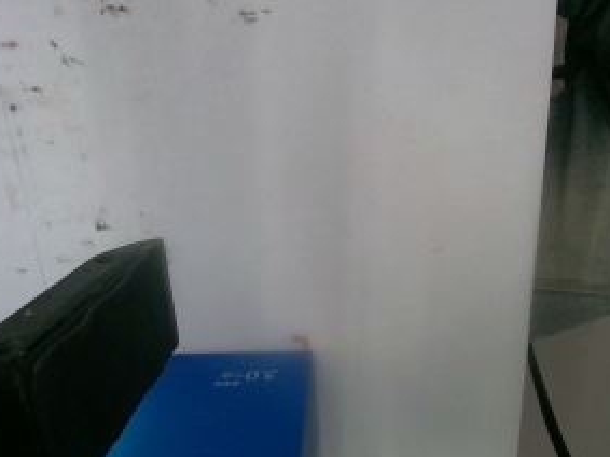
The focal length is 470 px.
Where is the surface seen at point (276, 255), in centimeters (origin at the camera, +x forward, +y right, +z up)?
(28.2, -1.6, -1.6)

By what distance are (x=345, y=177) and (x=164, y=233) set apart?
0.111 meters

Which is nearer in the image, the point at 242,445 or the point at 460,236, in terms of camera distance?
the point at 242,445

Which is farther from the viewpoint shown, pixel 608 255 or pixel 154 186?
pixel 608 255

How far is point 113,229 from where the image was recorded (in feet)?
0.935

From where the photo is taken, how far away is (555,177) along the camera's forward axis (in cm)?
39.0

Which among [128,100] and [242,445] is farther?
[128,100]

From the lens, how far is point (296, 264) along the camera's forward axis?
28.2 centimetres

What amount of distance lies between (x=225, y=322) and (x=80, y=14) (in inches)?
7.29

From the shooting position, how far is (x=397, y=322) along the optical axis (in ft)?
0.943

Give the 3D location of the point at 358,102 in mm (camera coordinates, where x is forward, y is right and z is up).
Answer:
(256, 30, 69)

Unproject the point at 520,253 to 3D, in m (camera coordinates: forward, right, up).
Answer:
(0.270, 0.130, -0.015)

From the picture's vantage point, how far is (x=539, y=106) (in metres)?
0.249

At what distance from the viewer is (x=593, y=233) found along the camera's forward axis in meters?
0.366

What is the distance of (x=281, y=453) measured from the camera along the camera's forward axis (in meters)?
0.211

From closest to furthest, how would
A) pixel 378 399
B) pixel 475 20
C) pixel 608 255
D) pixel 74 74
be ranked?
1. pixel 475 20
2. pixel 74 74
3. pixel 378 399
4. pixel 608 255

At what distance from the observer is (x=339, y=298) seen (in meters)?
0.286

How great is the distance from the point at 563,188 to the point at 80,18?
14.52 inches

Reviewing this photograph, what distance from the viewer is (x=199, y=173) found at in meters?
0.273

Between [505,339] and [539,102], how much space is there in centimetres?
14.6

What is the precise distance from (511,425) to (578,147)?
0.245 metres

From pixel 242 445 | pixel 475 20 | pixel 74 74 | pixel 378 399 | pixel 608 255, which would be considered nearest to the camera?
pixel 242 445

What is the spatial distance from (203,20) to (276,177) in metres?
0.089
